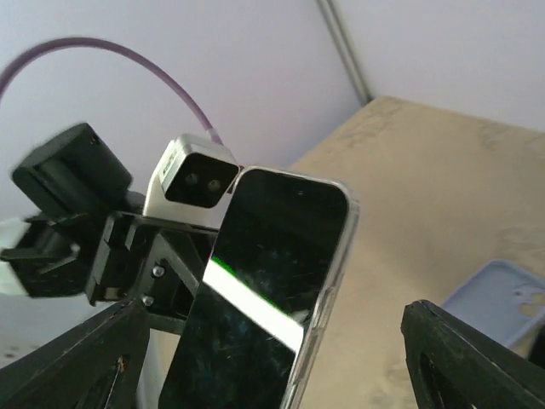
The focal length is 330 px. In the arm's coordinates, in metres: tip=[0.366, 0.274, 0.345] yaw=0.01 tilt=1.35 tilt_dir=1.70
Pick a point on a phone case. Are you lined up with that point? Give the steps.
Phone case: at (305, 358)
Spot straight below the gripper: below the image
Gap right in the image: about -0.014 m
Gap up in the image: about 0.014 m
Image right, in the arm's axes = (cos(yaw), sin(yaw)) = (cos(0.01), sin(0.01)) = (1.000, 0.010)
Image up, in the arm's axes = (-sin(yaw), cos(yaw)) = (-0.010, 1.000)
Move = gap right * image right + gap up * image up = -0.014 * (1.000, 0.010) + 0.014 * (-0.010, 1.000) = (-0.014, 0.014) m
Target = tip + move = (0.366, 0.274) + (-0.014, 0.014) = (0.352, 0.288) m
Distance to move = sqrt((-0.014)^2 + 0.014^2) = 0.01980 m
Lined up (within 0.02 m)? 0.01980 < 0.02, so yes
